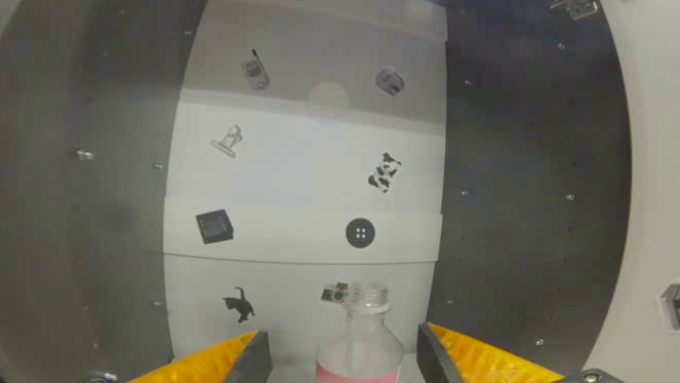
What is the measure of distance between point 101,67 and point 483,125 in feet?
1.300

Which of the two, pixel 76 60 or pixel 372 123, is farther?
pixel 372 123

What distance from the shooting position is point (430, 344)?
127 mm

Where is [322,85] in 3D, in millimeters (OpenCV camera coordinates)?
(-23, -155, 404)

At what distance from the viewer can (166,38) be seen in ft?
0.775

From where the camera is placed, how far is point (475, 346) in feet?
0.388

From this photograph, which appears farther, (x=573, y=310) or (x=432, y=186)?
(x=432, y=186)

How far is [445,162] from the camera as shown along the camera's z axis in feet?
1.484

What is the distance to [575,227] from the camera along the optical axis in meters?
0.234

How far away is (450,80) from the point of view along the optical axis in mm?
446

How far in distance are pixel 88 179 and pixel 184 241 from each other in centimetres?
21.7

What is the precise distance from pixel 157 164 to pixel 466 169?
369mm

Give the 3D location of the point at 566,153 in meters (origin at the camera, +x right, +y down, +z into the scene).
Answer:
(0.210, -0.036, 0.249)

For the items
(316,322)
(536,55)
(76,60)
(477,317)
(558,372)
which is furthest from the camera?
(316,322)

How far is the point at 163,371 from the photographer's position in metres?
0.095

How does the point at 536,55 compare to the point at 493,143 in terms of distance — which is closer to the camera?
the point at 536,55

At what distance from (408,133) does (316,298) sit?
0.911 feet

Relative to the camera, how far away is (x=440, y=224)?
44.9 cm

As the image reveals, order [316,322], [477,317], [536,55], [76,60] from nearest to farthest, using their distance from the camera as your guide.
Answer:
[76,60] → [536,55] → [477,317] → [316,322]

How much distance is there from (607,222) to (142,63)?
0.394m

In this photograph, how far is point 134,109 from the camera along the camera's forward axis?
0.209 metres

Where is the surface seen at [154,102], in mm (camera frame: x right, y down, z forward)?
(-171, -90, 255)

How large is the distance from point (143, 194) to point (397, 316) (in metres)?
0.367
